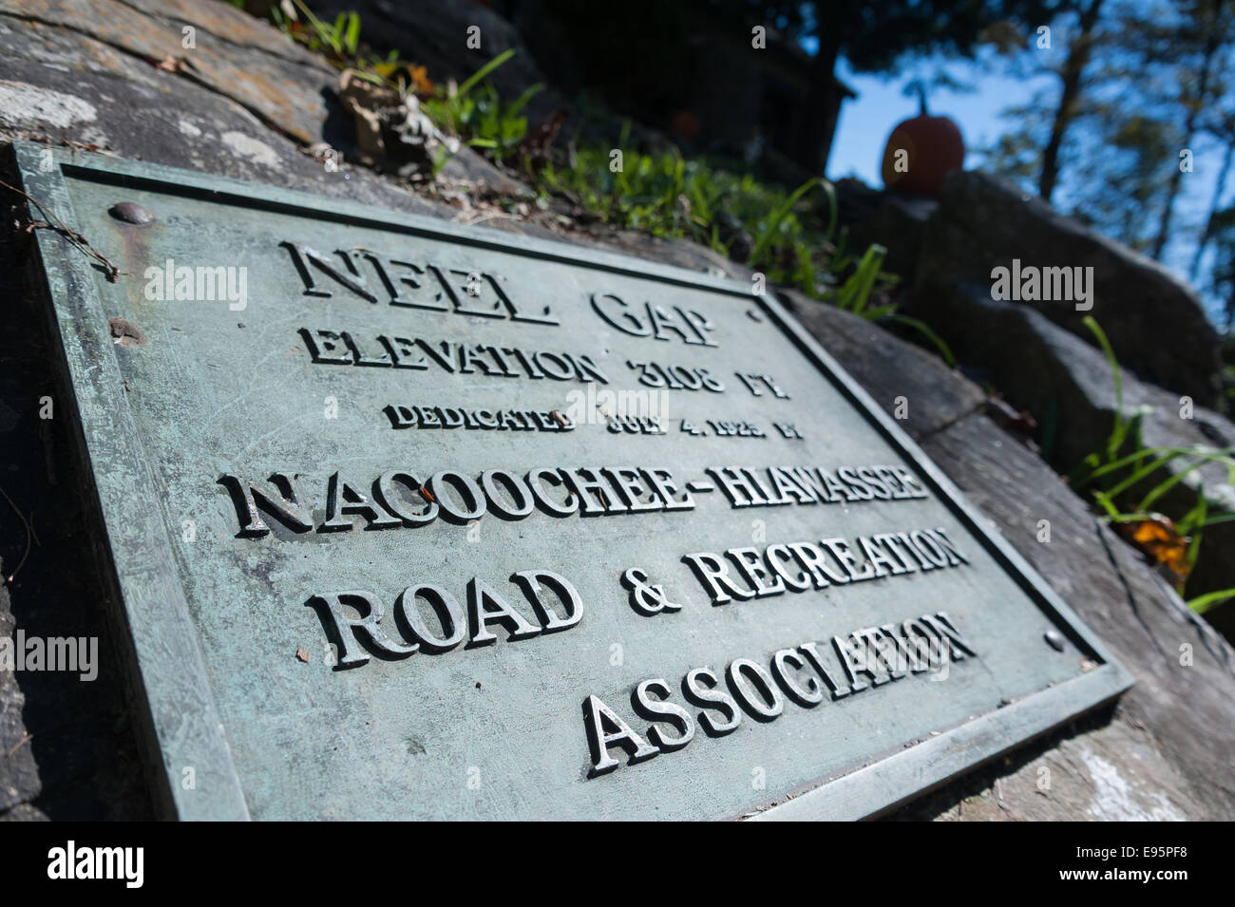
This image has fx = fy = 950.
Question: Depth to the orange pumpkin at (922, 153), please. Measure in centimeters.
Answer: Depth: 262.7 centimeters.

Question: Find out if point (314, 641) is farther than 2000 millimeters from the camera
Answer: nope

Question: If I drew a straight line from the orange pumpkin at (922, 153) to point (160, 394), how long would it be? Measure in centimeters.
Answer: Roughly 231.9 centimeters.

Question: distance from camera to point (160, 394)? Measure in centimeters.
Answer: 83.3 centimeters from the camera.

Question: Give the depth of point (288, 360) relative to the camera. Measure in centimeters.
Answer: I'd estimate 90.3 centimeters.

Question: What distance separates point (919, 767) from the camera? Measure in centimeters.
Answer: 89.1 centimeters from the camera.

